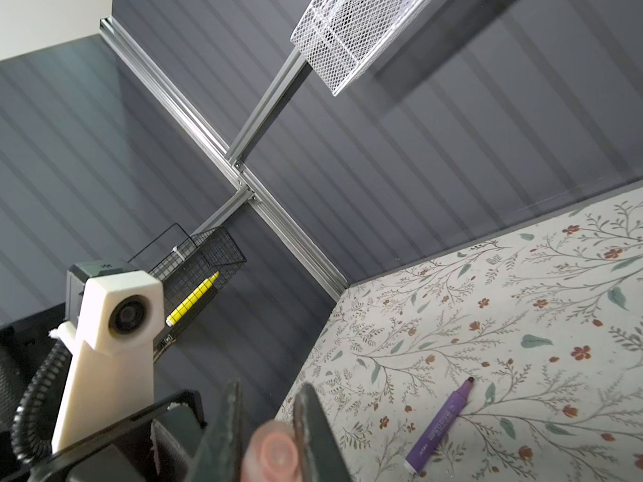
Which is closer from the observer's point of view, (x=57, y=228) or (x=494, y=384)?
(x=494, y=384)

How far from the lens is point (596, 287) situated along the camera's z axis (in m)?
0.406

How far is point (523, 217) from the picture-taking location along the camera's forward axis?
60.6 centimetres

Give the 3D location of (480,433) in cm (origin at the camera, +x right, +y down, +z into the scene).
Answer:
(15.9, 18.5, 37.0)

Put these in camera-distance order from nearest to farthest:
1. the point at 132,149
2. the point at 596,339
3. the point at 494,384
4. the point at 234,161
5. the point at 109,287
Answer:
the point at 109,287 < the point at 596,339 < the point at 494,384 < the point at 132,149 < the point at 234,161

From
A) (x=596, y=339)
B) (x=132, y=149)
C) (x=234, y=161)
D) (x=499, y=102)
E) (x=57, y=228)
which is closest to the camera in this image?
(x=596, y=339)

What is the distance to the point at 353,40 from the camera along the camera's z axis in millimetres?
419

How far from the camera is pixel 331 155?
705mm

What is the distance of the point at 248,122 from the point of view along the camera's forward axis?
0.716 meters

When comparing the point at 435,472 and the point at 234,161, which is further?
the point at 234,161

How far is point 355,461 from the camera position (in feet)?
1.462

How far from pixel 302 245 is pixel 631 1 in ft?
2.269

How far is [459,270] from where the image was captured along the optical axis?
599mm

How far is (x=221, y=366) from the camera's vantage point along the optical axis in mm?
677

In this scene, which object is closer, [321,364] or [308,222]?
[321,364]

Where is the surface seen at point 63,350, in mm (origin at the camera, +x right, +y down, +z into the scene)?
(-146, 59, 160)

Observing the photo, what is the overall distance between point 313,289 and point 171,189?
45.5 centimetres

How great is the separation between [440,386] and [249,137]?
607 mm

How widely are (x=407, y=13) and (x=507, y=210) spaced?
14.92 inches

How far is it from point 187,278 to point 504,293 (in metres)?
0.576

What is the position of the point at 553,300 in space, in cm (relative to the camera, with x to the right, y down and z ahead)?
(26.9, 6.5, 43.1)

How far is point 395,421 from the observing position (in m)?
0.452

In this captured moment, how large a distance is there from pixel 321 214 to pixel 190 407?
0.662 metres
